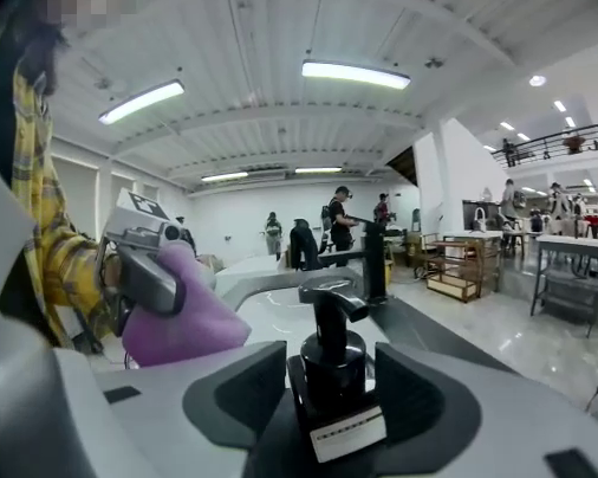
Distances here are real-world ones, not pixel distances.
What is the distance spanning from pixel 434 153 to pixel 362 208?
245.4 centimetres

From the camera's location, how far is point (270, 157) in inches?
168.24

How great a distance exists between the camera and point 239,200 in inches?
214.72

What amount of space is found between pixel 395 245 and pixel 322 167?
273.6 cm

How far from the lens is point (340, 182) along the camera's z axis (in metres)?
5.138

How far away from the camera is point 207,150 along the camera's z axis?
3.642 m

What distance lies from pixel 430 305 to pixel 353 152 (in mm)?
4001

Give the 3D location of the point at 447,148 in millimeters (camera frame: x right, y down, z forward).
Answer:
(2270, -1515, 2117)

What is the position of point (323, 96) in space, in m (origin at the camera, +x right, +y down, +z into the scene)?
(0.289, -2.126, 2.299)

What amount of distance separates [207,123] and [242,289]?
2975mm

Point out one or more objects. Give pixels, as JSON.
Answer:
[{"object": "black dispenser", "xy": [336, 386]}]

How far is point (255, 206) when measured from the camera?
17.868 feet

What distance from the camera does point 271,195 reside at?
5407 mm

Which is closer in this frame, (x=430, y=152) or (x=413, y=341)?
(x=413, y=341)

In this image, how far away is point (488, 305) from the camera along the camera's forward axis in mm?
1205

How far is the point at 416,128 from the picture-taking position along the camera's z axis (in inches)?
102.08

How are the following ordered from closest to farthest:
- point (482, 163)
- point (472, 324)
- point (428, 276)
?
point (472, 324), point (428, 276), point (482, 163)

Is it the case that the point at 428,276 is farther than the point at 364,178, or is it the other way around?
the point at 364,178
